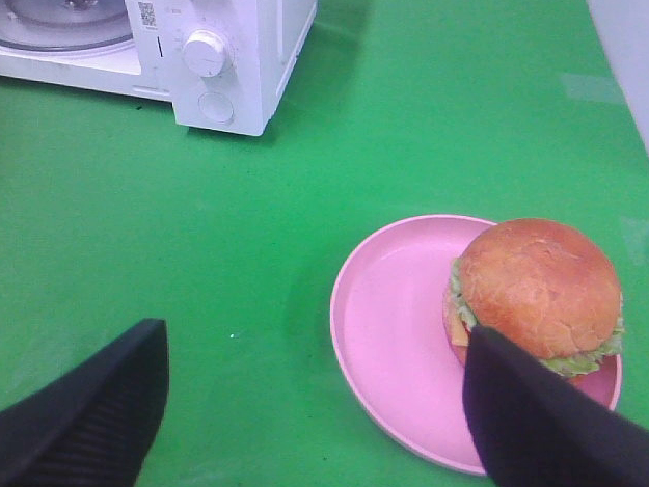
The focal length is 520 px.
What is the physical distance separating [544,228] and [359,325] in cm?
14.8

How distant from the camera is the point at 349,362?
36.7cm

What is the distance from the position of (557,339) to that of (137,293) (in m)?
0.305

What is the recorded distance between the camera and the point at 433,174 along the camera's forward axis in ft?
1.697

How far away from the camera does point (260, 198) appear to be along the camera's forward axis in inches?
19.22

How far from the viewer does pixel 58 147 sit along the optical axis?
1.732 ft

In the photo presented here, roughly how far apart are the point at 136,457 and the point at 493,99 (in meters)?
0.592

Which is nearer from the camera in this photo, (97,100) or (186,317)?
(186,317)

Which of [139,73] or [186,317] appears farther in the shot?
[139,73]

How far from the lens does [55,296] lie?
415mm

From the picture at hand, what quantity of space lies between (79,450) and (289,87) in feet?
1.894

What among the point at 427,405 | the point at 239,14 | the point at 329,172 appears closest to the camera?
the point at 427,405

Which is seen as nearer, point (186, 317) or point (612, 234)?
point (186, 317)

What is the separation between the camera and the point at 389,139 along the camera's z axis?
551 millimetres

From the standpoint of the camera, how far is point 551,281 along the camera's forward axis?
11.55 inches

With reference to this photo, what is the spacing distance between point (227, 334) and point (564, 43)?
1.940 ft

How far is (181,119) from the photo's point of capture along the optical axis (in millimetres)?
530

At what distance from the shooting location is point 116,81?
0.511 metres

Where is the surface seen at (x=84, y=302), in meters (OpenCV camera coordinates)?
(-0.188, 0.046, 0.412)

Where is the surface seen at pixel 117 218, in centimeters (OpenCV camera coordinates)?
(-18.6, -2.3, 46.8)

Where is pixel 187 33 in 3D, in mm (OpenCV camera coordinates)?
(-121, -185, 455)

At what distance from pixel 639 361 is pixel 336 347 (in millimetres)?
228

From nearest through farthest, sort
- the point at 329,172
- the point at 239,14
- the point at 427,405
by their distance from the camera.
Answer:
the point at 427,405, the point at 239,14, the point at 329,172
